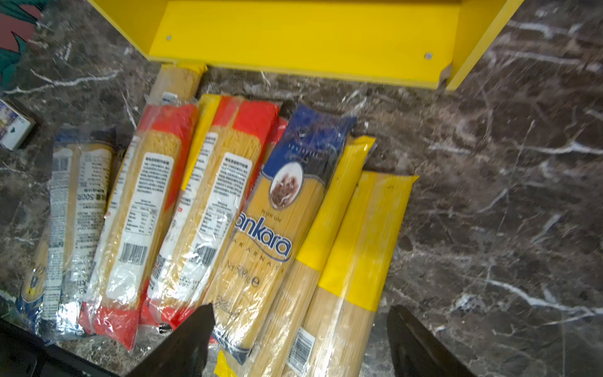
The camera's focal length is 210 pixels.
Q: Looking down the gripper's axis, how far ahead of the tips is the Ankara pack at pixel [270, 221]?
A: I'd say 13.8 centimetres.
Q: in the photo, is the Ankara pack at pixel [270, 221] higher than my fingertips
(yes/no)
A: Yes.
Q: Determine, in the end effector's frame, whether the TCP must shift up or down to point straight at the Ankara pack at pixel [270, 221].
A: The gripper should go down.
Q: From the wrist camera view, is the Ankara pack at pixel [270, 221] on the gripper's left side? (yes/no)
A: yes
